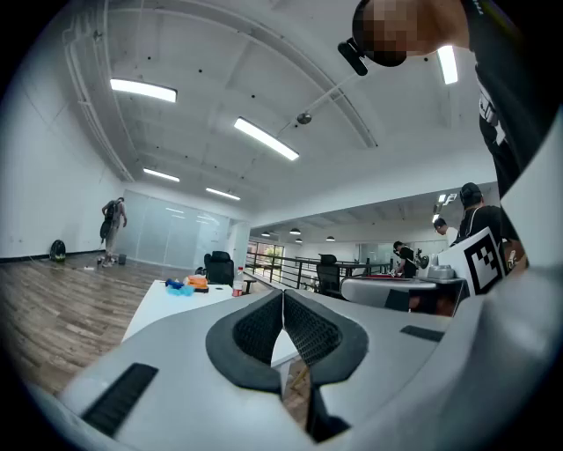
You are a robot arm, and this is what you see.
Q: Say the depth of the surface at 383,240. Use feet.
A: 17.7
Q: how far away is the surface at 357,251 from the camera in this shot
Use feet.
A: 19.7
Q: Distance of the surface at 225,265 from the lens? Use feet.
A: 6.7
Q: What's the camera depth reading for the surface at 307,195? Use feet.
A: 12.0
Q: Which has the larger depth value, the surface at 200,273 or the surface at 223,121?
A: surface at 200,273
